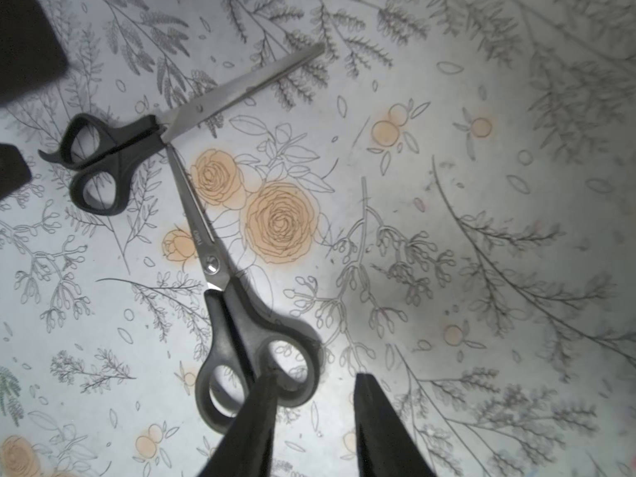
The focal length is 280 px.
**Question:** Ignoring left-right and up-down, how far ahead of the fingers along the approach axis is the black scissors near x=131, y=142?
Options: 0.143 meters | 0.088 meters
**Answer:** 0.088 meters

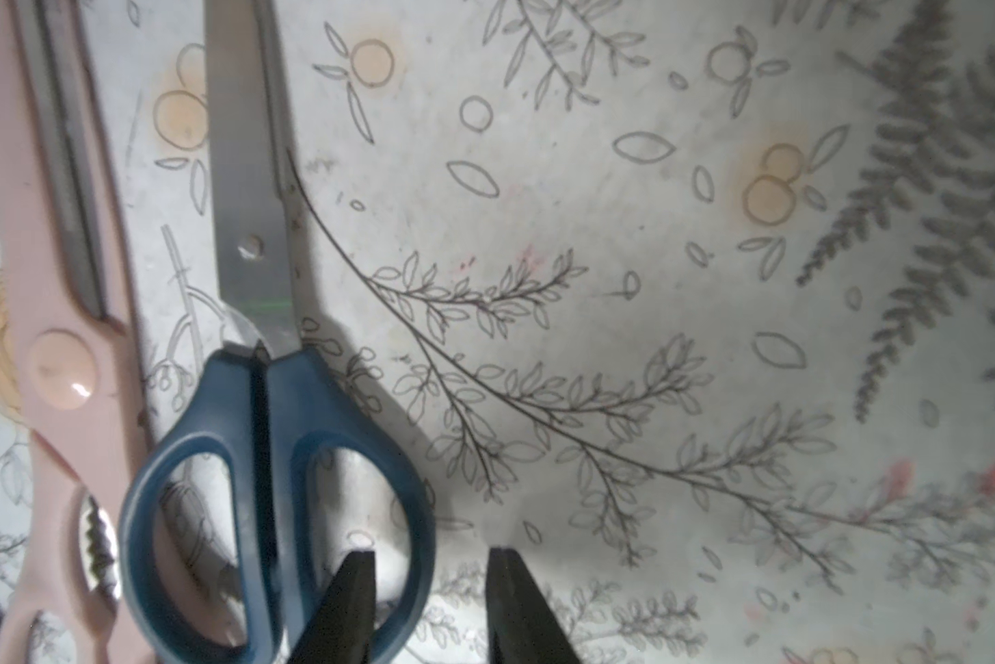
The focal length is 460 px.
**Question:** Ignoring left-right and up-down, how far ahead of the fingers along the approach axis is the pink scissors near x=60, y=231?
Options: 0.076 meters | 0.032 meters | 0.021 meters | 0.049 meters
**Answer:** 0.032 meters

